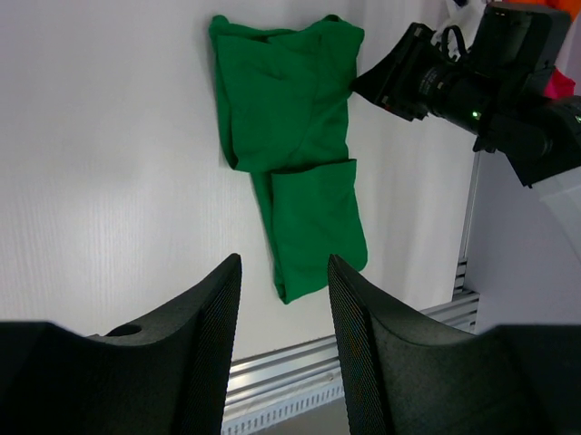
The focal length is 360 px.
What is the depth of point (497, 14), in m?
0.314
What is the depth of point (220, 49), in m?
0.392
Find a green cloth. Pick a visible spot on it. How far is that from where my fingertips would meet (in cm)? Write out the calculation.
Where the fingertips would meet: pixel (283, 263), depth ~ 14.9 cm
Green cloth: pixel (283, 81), depth ~ 44.9 cm
Forward = object depth - fingertip depth = 44.9 - 14.9 = 30.0 cm
Right of the fingertips ~ -0.6 cm
Down from the fingertips ~ -19.3 cm
Distance = sqrt(forward**2 + right**2 + down**2) = sqrt(30.0**2 + (-0.6)**2 + (-19.3)**2) = 35.7 cm
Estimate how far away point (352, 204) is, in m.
0.539
